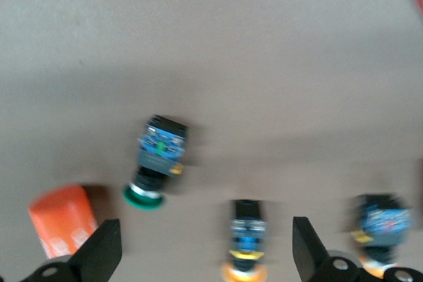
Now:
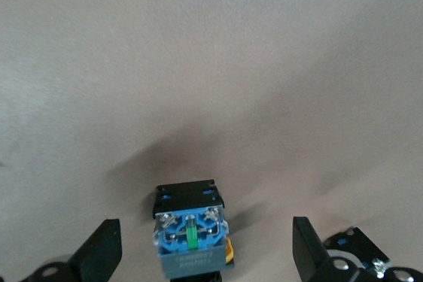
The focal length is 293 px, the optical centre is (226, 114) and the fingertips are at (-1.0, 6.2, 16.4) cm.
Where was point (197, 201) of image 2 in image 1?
[172, 131]
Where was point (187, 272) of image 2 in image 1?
[149, 166]
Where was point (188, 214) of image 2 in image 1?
[164, 134]
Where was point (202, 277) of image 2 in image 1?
[156, 173]
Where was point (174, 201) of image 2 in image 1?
[160, 124]
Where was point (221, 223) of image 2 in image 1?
[180, 149]
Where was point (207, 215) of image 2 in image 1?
[174, 140]
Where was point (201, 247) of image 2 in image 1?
[163, 156]
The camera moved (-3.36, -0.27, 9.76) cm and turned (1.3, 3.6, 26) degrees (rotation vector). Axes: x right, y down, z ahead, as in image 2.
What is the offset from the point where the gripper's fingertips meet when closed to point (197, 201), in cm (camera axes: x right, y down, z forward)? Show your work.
Match in image 1: (172, 131)
Lens distortion: small
With the camera's turn undone = (172, 131) rotated by (-1.3, -3.6, -26) degrees = (168, 164)
Parallax in y = 164 − 201 = -37 px
Pixels from centre = 164 − 114 = 50 px
Depth = (focal length × move down − pixels from centre × move ahead) / parallax = (293 × (-0.27) − 50 × 9.76) / (-37) = (-79.11 − 488) / (-37) = -567.11 / (-37) = 15.3 cm
Right of the camera = (x − centre x) × depth / focal length = (197 − 226) × 15.3 / 293 = -1.5 cm
Down from the camera = (y − centre y) × depth / focal length = (201 − 114) × 15.3 / 293 = 4.5 cm
Offset = (right, down, depth) − fingertips = (-1.5, 4.5, 15.3) − (-1.0, 6.2, 16.4) = (-0.5, -1.7, -1.1) cm
Would closing now pinch that exact spot? maybe
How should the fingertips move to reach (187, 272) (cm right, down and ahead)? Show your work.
Match in image 1: (149, 166)
Lens distortion: small
With the camera's turn undone = (149, 166) rotated by (-1.3, -3.6, -26) degrees = (162, 207)
Parallax in y = 207 − 272 = -65 px
Pixels from centre = 207 − 114 = 93 px
Depth = (focal length × move down − pixels from centre × move ahead) / parallax = (293 × (-0.27) − 93 × 9.76) / (-65) = (-79.11 − 907.68) / (-65) = -986.79 / (-65) = 15.2 cm
Right of the camera = (x − centre x) × depth / focal length = (187 − 226) × 15.2 / 293 = -2.0 cm
Down from the camera = (y − centre y) × depth / focal length = (272 − 114) × 15.2 / 293 = 8.2 cm
Offset = (right, down, depth) − fingertips = (-2.0, 8.2, 15.2) − (-1.0, 6.2, 16.4) = (-1.0, 2.0, -1.2) cm
Would closing now pinch that exact spot? no
